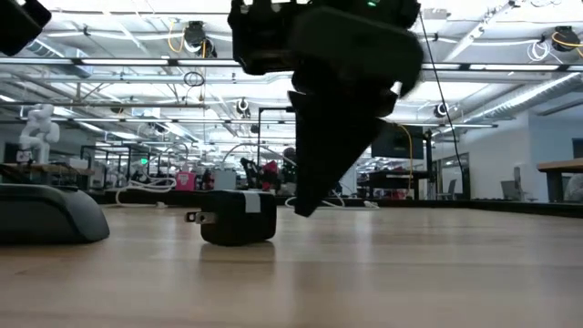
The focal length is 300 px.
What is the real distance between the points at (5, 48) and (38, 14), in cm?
4.4
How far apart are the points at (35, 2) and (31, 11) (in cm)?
1.0
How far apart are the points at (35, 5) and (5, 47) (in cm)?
5.0
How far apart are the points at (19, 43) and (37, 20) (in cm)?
2.7
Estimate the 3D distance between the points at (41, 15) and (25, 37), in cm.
2.6
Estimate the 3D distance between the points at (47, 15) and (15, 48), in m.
0.042
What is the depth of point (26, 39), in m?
0.276
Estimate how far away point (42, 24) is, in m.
0.280
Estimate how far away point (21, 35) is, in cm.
27.3
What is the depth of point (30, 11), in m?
0.278
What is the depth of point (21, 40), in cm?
27.5
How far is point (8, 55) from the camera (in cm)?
27.0
